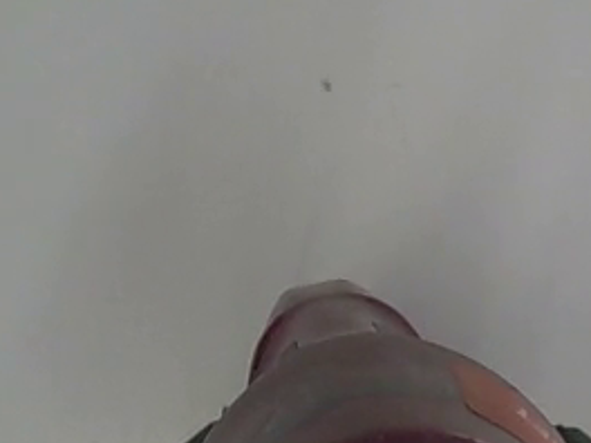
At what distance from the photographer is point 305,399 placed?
0.100m

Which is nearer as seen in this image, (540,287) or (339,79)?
(540,287)

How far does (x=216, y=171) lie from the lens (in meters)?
0.269

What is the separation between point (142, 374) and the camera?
25.2 centimetres

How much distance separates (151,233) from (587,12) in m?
0.152

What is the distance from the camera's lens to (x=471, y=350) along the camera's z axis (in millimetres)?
248

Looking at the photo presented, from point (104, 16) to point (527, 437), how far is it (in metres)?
0.225

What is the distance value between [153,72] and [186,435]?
0.110 m

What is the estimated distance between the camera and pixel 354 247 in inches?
10.21

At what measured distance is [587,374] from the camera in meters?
0.244

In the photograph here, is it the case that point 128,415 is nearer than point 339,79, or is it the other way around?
point 128,415

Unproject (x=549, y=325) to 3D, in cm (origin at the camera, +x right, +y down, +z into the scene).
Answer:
(7.5, 3.0, 24.9)

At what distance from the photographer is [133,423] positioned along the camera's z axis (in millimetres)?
249

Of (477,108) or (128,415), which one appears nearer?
(128,415)

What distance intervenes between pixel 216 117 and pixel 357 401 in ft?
0.622

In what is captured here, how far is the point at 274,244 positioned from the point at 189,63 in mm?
62

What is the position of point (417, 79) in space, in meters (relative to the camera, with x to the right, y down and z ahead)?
(0.038, -0.043, 0.274)

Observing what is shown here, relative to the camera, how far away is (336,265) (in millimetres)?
258

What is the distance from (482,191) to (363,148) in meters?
0.038

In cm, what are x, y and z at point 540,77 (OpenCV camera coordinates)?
(7.6, -4.5, 27.1)

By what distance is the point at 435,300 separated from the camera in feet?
0.830
